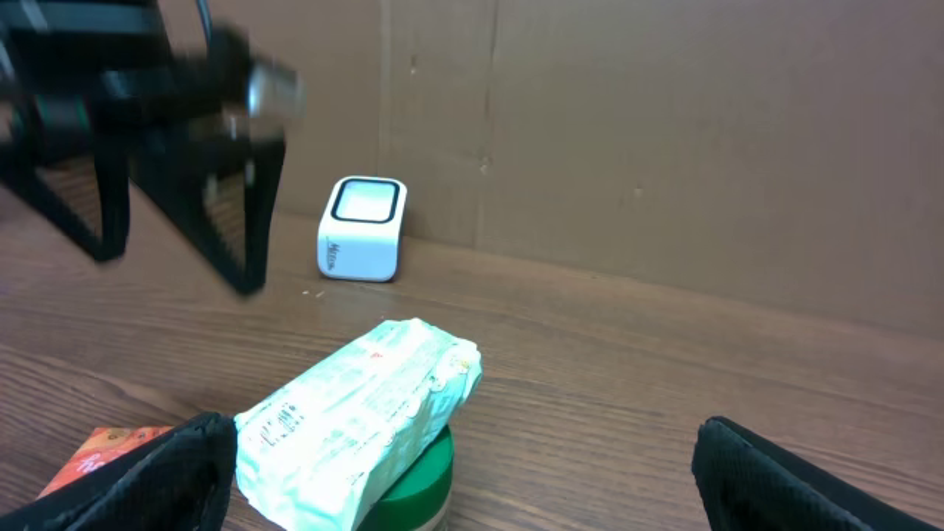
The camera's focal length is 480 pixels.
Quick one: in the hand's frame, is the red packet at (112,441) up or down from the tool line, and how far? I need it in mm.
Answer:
The up/down move of the end effector in its own frame that lines it up with the red packet at (112,441) is 143 millimetres down.
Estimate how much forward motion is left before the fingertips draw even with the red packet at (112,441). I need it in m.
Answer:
For the fingertips to be even with the red packet at (112,441), the arm must advance 0.140 metres.
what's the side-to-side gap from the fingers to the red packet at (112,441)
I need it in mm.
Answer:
The left/right gap between the gripper fingers and the red packet at (112,441) measures 213 millimetres left.
